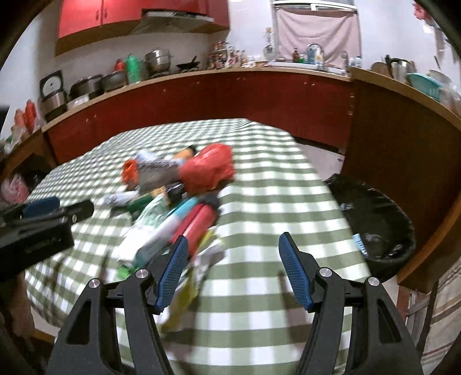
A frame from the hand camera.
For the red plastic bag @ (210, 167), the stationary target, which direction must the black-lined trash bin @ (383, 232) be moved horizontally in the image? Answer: Left
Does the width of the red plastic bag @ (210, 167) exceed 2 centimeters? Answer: Yes
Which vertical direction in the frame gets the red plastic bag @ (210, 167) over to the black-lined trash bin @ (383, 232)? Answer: Down
